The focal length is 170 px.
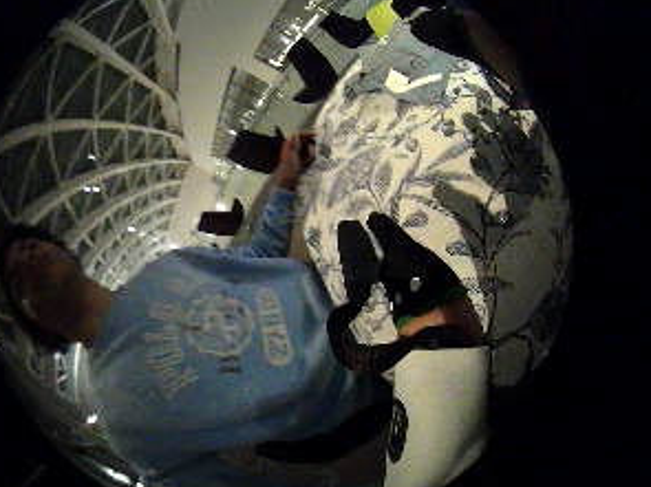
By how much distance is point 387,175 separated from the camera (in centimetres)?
20.8

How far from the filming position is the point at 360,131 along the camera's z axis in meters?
0.289

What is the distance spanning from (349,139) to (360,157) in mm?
79

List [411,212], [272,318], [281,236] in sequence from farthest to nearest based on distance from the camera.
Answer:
1. [281,236]
2. [272,318]
3. [411,212]

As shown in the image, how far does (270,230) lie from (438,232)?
37.5 cm

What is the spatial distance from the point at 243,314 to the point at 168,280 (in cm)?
13.9

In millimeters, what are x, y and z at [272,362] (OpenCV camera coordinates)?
(-56, 147, 175)

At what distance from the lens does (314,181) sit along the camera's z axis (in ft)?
1.156

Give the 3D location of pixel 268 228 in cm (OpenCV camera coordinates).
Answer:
(-14.8, -4.1, 42.8)

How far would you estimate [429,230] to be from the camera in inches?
5.88

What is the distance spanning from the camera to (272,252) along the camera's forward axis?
1.425ft

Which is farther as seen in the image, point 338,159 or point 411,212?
point 338,159

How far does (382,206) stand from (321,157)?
0.248 meters

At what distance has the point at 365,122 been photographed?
288 millimetres

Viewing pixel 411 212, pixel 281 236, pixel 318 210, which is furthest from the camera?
pixel 281 236

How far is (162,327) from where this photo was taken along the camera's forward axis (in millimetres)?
138

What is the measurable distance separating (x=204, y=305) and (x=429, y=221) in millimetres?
289

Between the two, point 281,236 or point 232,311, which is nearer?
point 232,311

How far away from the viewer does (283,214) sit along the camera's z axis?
42.0cm

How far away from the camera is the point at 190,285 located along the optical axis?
0.208 meters

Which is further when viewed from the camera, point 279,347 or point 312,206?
point 312,206

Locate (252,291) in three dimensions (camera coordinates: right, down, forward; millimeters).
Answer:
(-113, 80, 251)

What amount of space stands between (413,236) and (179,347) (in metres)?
0.281
